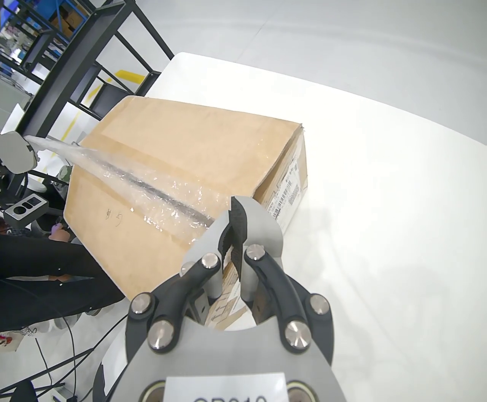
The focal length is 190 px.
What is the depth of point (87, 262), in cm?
79.7
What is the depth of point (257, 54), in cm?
118.7
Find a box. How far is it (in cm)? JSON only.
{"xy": [232, 152], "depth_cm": 16.9}
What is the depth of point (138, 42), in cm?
187.5
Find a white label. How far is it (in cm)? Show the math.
Location: (256, 387)
Endpoints: (165, 387), (286, 387)
Apparent size = 286 - 165 = 121 px
Real size ~ 3.2 cm
Depth = focal length * real size / apparent size = 190 * 3.2 / 121 = 5.0 cm
